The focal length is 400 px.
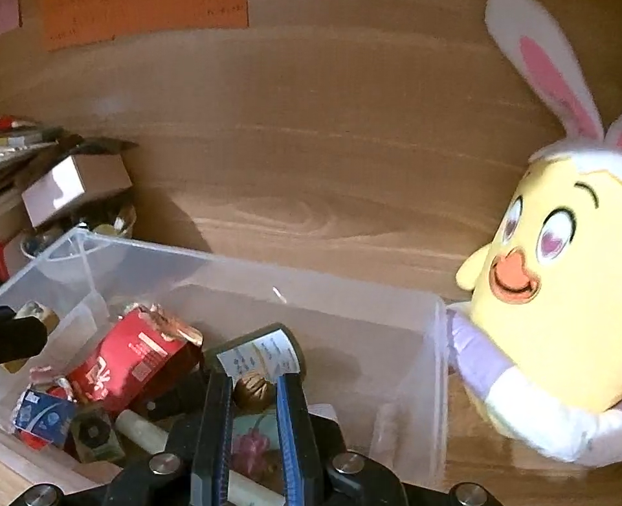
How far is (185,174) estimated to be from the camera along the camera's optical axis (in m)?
0.333

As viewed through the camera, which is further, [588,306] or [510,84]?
[510,84]

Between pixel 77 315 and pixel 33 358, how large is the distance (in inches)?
2.08

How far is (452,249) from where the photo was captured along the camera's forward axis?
319mm

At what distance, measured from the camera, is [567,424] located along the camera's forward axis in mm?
144

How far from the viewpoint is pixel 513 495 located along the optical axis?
18.5 centimetres

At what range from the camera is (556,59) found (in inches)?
7.67

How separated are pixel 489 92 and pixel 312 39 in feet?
0.430

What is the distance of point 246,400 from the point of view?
125mm

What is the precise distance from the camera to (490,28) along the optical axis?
0.224 metres

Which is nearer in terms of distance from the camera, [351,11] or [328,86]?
[351,11]

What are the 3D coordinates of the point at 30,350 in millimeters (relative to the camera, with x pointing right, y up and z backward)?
(-128, -43, -147)

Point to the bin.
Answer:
[435, 370]

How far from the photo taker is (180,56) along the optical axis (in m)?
0.281

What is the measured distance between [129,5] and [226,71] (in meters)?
0.107

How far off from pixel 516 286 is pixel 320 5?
0.724ft

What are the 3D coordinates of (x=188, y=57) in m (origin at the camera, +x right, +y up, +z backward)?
(-0.091, 0.157, -0.281)

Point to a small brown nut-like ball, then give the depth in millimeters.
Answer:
[255,391], 125 millimeters

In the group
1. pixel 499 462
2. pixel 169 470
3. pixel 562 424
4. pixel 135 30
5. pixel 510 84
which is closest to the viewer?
pixel 169 470
